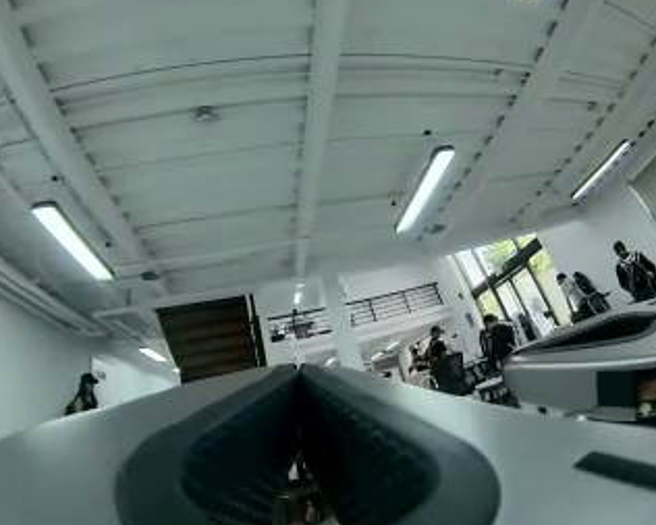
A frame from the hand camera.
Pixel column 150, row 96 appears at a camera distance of 59 inches.
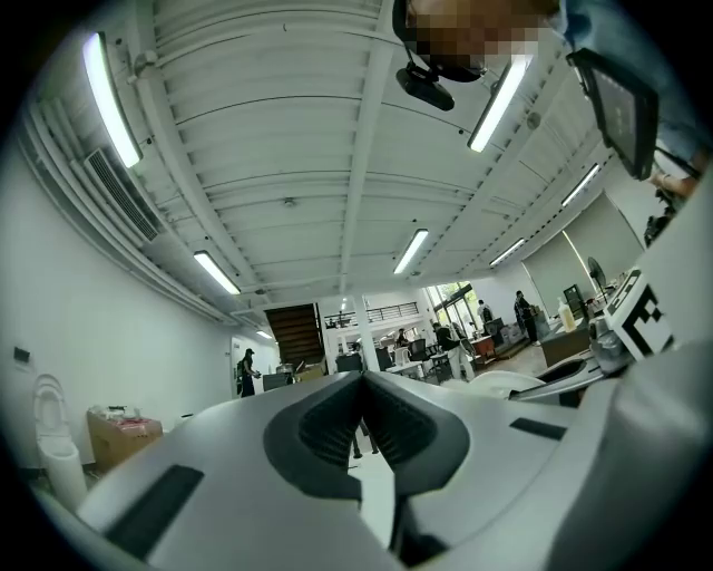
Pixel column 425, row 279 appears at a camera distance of 176 inches.
